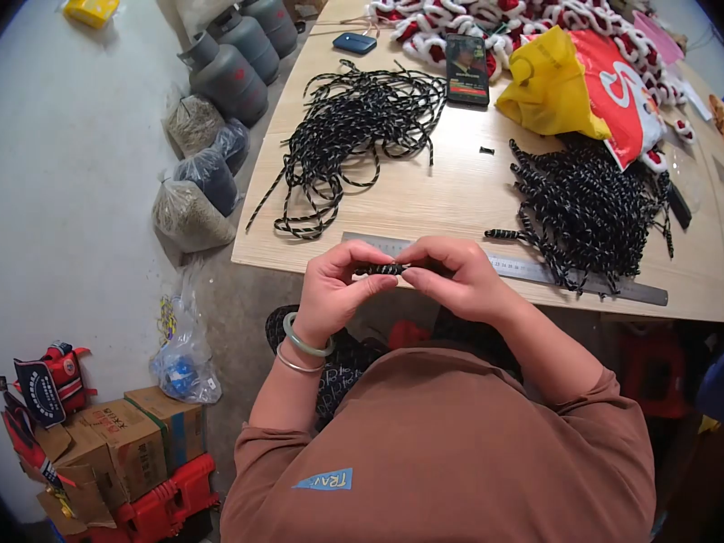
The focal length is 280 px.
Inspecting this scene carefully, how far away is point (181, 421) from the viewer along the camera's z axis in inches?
38.83

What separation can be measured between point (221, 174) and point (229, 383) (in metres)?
1.015

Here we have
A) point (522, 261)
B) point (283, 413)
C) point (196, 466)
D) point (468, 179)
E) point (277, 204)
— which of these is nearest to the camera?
point (283, 413)

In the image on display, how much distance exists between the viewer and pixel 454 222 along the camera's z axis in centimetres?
38.6

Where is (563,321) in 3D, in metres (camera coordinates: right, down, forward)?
(0.859, 0.216, 0.948)

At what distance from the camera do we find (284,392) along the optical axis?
32.0 cm

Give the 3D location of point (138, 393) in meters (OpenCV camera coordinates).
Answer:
(-1.134, 0.624, 0.976)

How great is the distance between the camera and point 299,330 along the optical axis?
11.63 inches

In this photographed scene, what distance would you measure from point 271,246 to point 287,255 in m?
0.035

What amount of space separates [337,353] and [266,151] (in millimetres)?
442

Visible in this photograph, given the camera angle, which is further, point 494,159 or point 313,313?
point 494,159

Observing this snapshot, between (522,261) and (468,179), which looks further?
(468,179)

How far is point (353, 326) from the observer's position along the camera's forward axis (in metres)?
1.123

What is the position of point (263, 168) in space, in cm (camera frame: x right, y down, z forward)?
(-18.1, -18.8, 46.3)

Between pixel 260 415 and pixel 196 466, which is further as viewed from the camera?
pixel 196 466

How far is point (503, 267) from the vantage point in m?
0.361

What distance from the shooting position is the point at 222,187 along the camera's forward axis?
3.789 feet

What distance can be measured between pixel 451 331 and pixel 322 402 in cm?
30.5

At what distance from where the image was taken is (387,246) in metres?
0.402

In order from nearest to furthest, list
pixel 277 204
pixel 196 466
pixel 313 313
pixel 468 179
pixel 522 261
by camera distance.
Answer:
pixel 313 313 < pixel 522 261 < pixel 468 179 < pixel 277 204 < pixel 196 466

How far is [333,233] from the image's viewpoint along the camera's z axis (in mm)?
418

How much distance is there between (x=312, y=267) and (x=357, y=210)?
16.5 centimetres

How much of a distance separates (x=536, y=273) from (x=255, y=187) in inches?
18.93
